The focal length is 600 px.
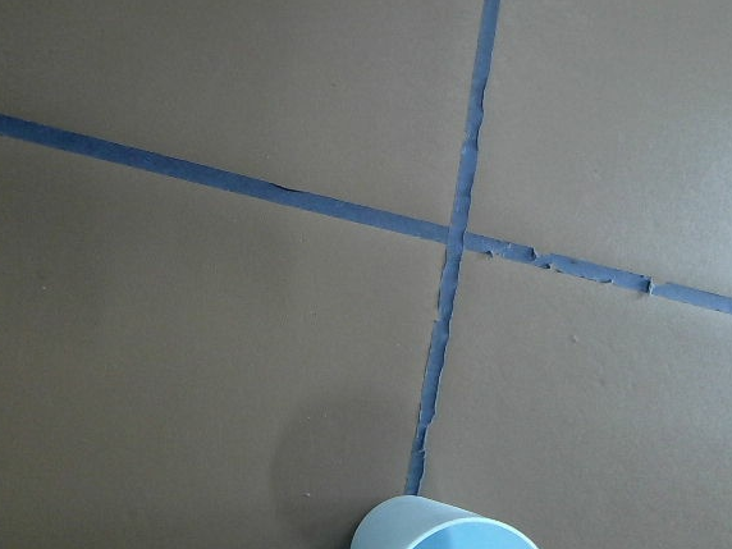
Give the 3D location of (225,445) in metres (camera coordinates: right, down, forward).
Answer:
(-0.068, 0.084, 0.292)

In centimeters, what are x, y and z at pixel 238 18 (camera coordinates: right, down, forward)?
(-6.8, -13.7, 31.8)

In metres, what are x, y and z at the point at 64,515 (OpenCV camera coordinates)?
(-0.137, 0.110, 0.273)

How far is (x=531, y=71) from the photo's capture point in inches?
13.99

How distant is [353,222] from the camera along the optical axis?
1.049 ft

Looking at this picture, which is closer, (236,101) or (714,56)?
(236,101)

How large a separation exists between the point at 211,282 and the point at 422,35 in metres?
0.185

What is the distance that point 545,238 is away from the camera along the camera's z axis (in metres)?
0.345

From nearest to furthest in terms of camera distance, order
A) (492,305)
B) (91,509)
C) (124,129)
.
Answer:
1. (91,509)
2. (124,129)
3. (492,305)

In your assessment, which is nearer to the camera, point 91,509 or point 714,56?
point 91,509

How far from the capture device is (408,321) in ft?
1.052

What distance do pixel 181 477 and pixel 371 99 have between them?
0.220m

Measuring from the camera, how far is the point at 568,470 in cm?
33.2

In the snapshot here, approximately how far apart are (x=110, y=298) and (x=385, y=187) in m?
0.151

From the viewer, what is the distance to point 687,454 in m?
0.351

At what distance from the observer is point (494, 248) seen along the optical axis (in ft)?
1.105

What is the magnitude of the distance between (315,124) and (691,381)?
0.269 meters

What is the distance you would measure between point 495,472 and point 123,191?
242 mm

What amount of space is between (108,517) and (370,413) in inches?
5.20

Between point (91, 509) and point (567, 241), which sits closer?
point (91, 509)

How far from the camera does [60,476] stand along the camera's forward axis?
0.275 meters

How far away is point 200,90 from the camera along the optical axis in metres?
0.309

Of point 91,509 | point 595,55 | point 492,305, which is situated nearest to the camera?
point 91,509
